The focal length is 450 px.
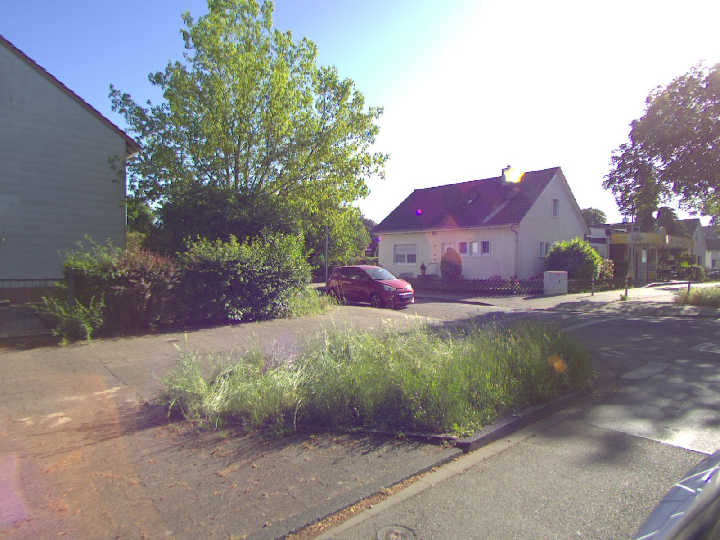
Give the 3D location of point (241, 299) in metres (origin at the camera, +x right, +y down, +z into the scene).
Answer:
(-2.63, 0.63, 9.76)

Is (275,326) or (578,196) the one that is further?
(578,196)

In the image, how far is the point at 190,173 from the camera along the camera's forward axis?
1369 cm

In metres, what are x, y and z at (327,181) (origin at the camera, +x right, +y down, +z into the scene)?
(-1.21, -3.21, 16.63)

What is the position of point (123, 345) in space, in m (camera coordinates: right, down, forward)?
(-4.00, 1.24, 7.34)

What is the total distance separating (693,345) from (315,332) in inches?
283

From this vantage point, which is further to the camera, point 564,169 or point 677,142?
point 564,169

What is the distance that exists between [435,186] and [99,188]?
78.5 ft

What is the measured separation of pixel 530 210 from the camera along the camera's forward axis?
25038mm

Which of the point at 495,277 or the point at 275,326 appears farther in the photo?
the point at 495,277

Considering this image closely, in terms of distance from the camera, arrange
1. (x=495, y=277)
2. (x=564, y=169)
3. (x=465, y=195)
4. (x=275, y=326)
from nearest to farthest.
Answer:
1. (x=275, y=326)
2. (x=495, y=277)
3. (x=564, y=169)
4. (x=465, y=195)

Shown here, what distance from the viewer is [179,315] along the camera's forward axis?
30.1ft

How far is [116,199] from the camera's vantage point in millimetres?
16358

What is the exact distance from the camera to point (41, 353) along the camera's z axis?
668cm

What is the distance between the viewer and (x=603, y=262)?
1064 inches

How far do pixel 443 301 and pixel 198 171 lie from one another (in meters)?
11.8

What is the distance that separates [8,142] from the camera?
14.1m

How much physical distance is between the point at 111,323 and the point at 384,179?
9.09 metres

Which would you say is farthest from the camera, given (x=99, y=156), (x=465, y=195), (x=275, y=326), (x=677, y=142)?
(x=465, y=195)

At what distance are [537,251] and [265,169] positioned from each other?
1704 cm

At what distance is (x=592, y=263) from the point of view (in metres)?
24.2

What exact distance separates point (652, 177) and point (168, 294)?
2177 cm

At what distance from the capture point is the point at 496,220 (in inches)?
991
